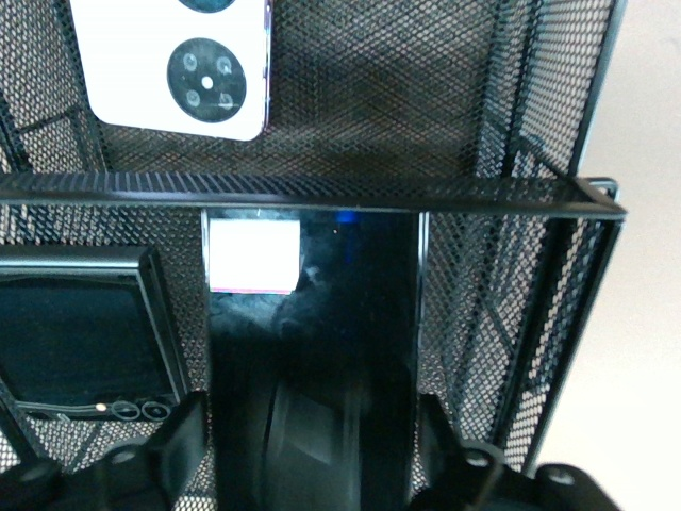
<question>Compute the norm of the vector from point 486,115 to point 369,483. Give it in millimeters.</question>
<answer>Looks like 197mm.</answer>
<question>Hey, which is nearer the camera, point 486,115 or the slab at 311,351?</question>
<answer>Looks like the slab at 311,351.</answer>
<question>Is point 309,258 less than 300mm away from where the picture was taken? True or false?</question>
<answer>true</answer>
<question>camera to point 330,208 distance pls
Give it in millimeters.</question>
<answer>Maybe 119mm.</answer>
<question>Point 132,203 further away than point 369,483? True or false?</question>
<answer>false</answer>
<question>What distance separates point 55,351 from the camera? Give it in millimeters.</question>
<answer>Approximately 160mm.</answer>
